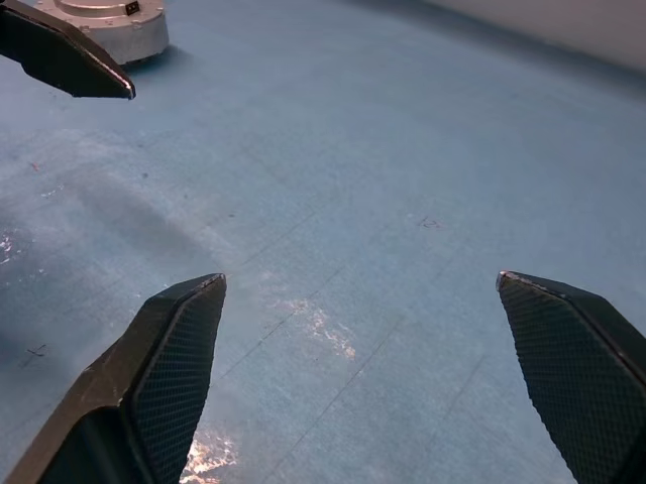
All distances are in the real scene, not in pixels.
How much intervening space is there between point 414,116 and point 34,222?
295 mm

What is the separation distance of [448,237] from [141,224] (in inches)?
7.19

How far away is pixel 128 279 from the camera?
20.3cm

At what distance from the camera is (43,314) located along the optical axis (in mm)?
186

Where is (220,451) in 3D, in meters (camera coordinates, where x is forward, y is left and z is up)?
(0.149, 0.037, -0.079)

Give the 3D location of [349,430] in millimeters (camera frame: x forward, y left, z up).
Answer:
(158, -13, -75)

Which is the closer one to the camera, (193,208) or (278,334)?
(278,334)

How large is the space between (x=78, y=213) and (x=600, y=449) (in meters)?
0.26

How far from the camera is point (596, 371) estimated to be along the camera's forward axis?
0.07 metres

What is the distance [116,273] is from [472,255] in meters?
0.20

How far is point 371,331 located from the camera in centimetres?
19.2

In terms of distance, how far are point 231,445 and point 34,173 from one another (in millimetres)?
225

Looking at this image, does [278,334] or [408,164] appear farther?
[408,164]

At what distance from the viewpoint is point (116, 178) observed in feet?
0.86

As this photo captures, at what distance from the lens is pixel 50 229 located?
0.23m

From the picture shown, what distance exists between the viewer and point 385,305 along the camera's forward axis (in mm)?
203

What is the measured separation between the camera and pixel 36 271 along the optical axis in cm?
20.4

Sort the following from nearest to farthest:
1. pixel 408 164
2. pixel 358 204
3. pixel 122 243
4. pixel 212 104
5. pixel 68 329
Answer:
1. pixel 68 329
2. pixel 122 243
3. pixel 358 204
4. pixel 408 164
5. pixel 212 104

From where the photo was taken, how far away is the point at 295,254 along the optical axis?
22.3 cm

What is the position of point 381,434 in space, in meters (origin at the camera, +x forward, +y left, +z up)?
(0.158, -0.025, -0.076)

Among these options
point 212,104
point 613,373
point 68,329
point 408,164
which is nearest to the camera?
point 613,373

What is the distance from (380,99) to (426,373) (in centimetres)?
27.2

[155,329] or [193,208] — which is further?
[193,208]
